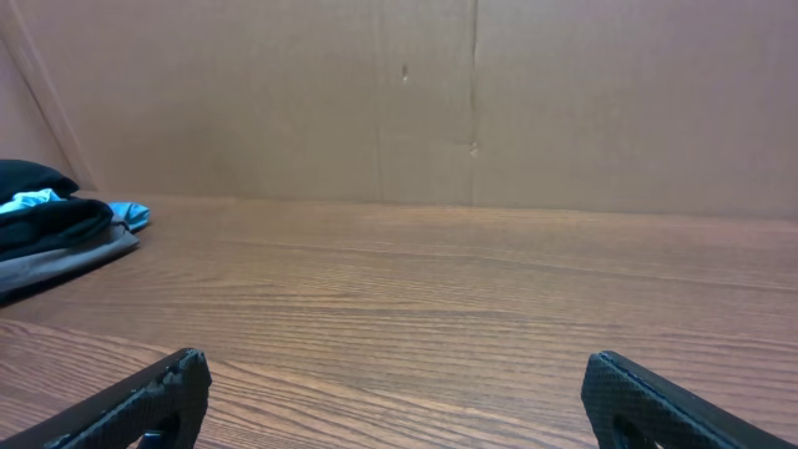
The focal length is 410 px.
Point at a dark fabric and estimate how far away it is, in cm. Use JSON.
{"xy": [56, 225], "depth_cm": 51.9}
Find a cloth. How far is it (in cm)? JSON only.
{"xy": [40, 267], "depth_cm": 49.9}
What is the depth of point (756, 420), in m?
0.275
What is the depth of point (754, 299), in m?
0.385
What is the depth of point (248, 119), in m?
0.694
